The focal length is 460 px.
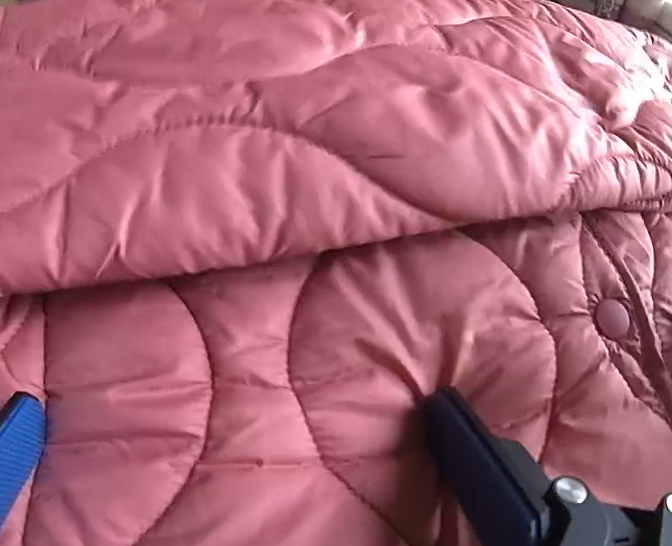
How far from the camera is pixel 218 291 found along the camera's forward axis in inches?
4.67

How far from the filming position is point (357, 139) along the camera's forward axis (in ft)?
0.38

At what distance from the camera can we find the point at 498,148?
0.12m

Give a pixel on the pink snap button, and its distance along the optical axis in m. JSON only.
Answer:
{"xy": [613, 314], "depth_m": 0.130}

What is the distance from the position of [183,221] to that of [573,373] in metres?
0.11

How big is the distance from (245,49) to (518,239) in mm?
106

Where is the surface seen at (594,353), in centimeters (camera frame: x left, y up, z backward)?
(-7.9, -2.3, -12.0)

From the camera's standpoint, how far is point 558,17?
0.20 m

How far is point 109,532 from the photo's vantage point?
77 mm

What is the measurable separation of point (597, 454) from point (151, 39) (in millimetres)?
186

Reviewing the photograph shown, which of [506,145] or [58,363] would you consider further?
[506,145]

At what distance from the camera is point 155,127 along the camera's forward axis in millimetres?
108

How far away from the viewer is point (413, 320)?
120 mm

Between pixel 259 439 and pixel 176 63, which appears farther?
pixel 176 63

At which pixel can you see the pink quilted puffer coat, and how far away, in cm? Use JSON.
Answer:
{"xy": [237, 196], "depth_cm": 10.5}

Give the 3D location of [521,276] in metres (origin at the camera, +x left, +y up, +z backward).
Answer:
(-0.058, -0.001, -0.135)

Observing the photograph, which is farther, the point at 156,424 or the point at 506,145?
the point at 506,145

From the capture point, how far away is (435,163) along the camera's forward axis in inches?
4.57

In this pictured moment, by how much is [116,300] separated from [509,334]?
0.353 ft
